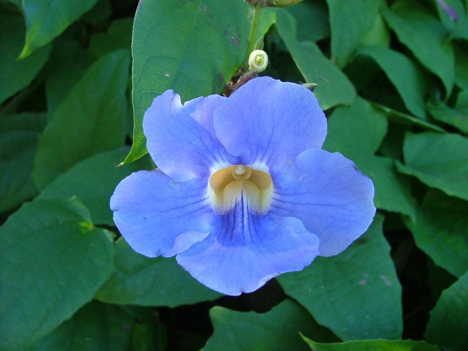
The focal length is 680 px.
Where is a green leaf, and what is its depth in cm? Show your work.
Location: (85, 119)
Edges: (38, 186), (127, 51)
Apparent size = √((127 - 38)² + (186 - 51)²) = 162 px
True size ≈ 6.2 cm
Depth = focal length · true size / apparent size = 680 · 6.2 / 162 = 26.0 cm
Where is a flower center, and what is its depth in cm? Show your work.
Location: (240, 188)
Edges: (208, 187), (272, 190)
Apparent size = √((272 - 208)² + (190 - 187)²) = 64 px
True size ≈ 1.9 cm
Depth = focal length · true size / apparent size = 680 · 1.9 / 64 = 20.2 cm
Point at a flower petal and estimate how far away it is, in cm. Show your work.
Location: (248, 252)
Edges: (181, 265), (316, 238)
Apparent size = √((316 - 181)² + (265 - 238)²) = 138 px
True size ≈ 3.5 cm
Depth = focal length · true size / apparent size = 680 · 3.5 / 138 = 17.2 cm
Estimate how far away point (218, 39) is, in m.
0.202
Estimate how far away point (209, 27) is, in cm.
20.3
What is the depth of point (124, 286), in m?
0.222
